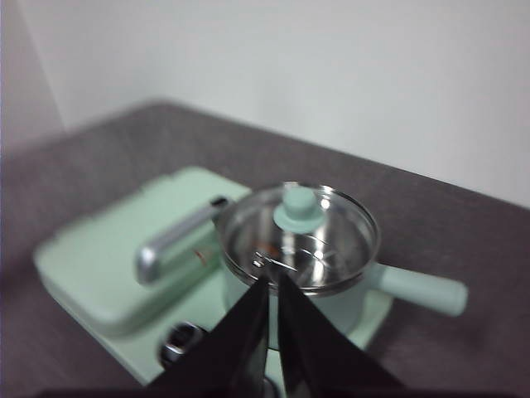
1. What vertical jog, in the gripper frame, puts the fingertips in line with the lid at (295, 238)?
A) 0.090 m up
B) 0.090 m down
B
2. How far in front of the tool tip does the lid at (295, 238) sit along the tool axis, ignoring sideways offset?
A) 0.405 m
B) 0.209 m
B
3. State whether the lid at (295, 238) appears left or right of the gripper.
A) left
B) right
B
